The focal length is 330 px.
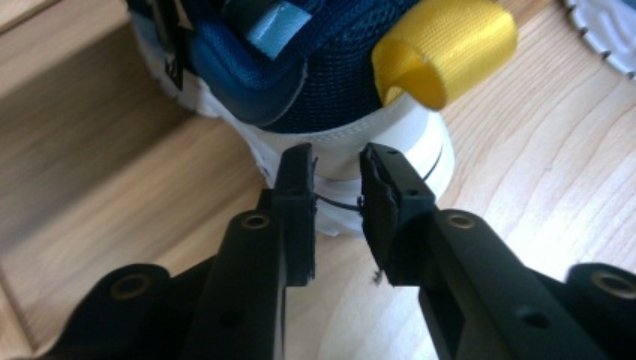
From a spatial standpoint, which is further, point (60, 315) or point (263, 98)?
point (60, 315)

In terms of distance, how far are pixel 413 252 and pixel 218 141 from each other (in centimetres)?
13.3

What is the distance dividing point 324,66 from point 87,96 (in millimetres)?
168

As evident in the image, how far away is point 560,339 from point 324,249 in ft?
0.41

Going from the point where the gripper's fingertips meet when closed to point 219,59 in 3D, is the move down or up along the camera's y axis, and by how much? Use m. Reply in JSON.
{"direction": "up", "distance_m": 0.035}

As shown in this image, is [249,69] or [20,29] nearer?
[249,69]

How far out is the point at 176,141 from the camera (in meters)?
0.18

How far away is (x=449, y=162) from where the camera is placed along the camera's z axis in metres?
0.17

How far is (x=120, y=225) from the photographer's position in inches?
6.68

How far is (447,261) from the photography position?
67 mm

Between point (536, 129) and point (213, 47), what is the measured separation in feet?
0.58

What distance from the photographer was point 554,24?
205 millimetres

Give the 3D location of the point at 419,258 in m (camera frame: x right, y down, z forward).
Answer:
(0.027, 0.021, 0.086)

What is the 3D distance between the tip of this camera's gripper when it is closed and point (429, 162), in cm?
6.5

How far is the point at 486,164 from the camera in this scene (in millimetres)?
180

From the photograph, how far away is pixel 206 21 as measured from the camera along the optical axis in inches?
4.06

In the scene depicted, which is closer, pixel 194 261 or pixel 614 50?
pixel 194 261

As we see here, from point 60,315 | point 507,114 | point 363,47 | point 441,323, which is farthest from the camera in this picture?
point 507,114

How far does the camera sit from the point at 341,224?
0.505ft

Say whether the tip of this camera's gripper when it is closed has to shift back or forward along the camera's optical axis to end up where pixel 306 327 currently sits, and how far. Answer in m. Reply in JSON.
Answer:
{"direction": "forward", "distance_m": 0.049}

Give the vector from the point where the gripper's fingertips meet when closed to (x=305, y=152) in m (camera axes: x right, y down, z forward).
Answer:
(-0.009, -0.005, 0.001)

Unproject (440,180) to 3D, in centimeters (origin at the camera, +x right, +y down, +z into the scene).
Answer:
(6.1, 0.0, 16.4)

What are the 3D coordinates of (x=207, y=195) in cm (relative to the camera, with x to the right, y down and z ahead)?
(-5.9, 0.8, 17.4)

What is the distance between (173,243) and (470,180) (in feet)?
0.53

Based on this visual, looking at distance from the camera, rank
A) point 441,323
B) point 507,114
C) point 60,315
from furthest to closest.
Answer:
point 507,114 > point 60,315 > point 441,323

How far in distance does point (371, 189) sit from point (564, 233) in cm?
13.3

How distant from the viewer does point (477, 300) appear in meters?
0.05
